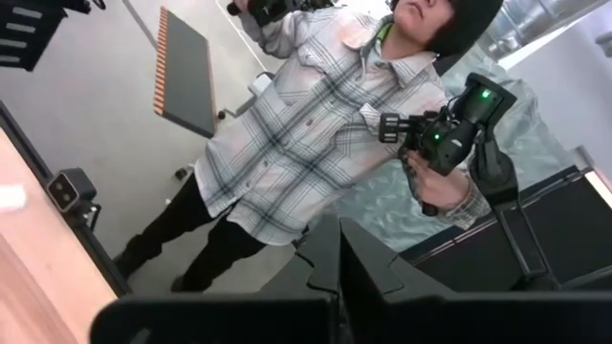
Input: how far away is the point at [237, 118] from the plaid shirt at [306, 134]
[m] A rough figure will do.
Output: 0.23 metres.
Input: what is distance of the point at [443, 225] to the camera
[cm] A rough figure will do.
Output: 205 centimetres.
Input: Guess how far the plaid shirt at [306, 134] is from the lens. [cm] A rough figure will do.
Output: 77 centimetres.
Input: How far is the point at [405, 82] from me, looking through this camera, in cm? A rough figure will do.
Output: 74 centimetres.
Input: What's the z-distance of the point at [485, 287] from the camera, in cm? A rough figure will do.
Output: 203 centimetres.
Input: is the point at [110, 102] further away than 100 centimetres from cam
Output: Yes.
